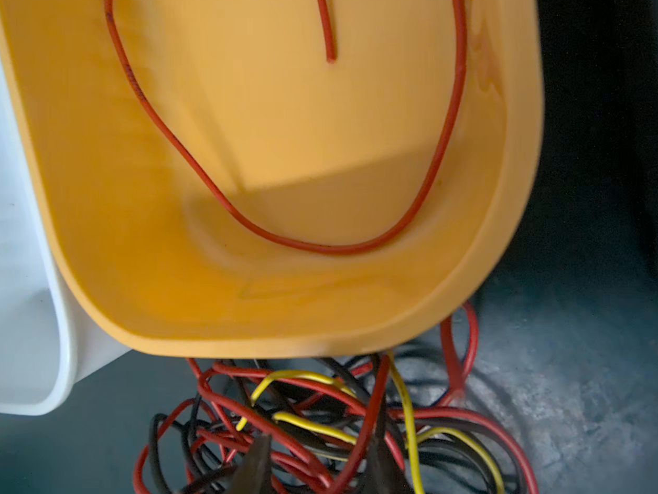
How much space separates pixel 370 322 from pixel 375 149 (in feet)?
0.243

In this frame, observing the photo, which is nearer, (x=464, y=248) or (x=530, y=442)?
(x=464, y=248)

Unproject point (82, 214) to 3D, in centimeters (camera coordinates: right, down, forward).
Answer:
(-9.8, -1.2, 13.7)

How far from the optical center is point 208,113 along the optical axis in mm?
167

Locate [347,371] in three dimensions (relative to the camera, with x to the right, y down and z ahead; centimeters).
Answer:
(0.7, 4.5, 13.6)

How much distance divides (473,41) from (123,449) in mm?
306

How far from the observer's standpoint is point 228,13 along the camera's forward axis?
0.156 m

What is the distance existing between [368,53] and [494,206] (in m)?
0.090

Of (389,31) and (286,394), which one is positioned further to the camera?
(286,394)

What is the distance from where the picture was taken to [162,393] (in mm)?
220

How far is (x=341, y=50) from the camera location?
5.47 inches

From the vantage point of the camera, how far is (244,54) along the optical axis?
0.511ft

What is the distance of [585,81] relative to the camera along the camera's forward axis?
113 millimetres

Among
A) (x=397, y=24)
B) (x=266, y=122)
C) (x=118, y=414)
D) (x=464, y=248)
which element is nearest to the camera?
(x=464, y=248)

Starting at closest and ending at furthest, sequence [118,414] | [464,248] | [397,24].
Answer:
[464,248] < [397,24] < [118,414]

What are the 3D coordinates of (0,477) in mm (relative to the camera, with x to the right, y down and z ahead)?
(-334, 219, 341)

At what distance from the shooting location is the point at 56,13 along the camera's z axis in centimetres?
13.8

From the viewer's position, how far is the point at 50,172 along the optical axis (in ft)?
0.428

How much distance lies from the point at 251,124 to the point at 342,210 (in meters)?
0.057

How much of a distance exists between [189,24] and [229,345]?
0.143 m

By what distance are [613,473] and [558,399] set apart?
29 millimetres

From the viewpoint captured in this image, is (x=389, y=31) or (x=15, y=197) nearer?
(x=389, y=31)

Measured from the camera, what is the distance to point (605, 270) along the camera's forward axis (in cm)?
11.9
